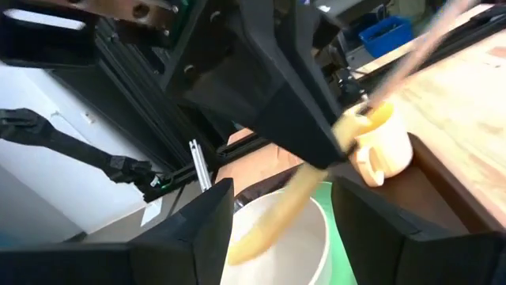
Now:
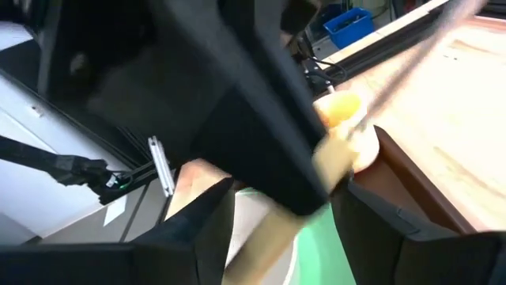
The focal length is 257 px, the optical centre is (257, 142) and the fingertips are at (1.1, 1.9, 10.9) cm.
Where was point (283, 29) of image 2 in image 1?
[313, 46]
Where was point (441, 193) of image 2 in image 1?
[474, 198]
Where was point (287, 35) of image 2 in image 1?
[315, 49]
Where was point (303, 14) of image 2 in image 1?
[329, 34]
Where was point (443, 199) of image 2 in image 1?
[477, 203]
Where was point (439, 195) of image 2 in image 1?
[473, 199]
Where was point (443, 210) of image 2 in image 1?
[475, 213]
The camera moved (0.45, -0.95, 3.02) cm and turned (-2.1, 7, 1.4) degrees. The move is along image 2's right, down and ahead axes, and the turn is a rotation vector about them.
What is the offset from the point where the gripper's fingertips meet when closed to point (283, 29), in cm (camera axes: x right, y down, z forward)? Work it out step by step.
Match in image 1: (313, 46)
Lens distortion: small
Corrected for the turn = (313, 46) rotated by (2.1, -7, -1.4) degrees = (279, 36)
Disparity in y = 36 − 29 = 7 px, too small to triangulate
Depth ≈ 15.2 cm
Right of the camera = (x − centre x) × depth / focal length = (283 − 257) × 15.2 / 257 = 1.5 cm
Down from the camera = (y − centre y) × depth / focal length = (29 − 142) × 15.2 / 257 = -6.7 cm
From the fingertips = (right, down, depth) − fingertips = (1.5, -6.7, 15.2) − (1.1, 1.9, 10.9) = (0.4, -8.6, 4.3) cm
Between the fingers? no
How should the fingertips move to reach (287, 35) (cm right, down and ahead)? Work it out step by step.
Match in image 1: (315, 49)
Lens distortion: small
Corrected for the turn = (315, 49) rotated by (2.1, -7, -1.4) degrees = (281, 39)
Disparity in x = 281 − 287 = -6 px, too small to triangulate
Depth ≈ 15.4 cm
Right of the camera = (x − centre x) × depth / focal length = (287 − 257) × 15.4 / 257 = 1.8 cm
Down from the camera = (y − centre y) × depth / focal length = (35 − 142) × 15.4 / 257 = -6.4 cm
From the fingertips = (right, down, depth) − fingertips = (1.8, -6.4, 15.4) − (1.1, 1.9, 10.9) = (0.7, -8.3, 4.5) cm
Between the fingers? no
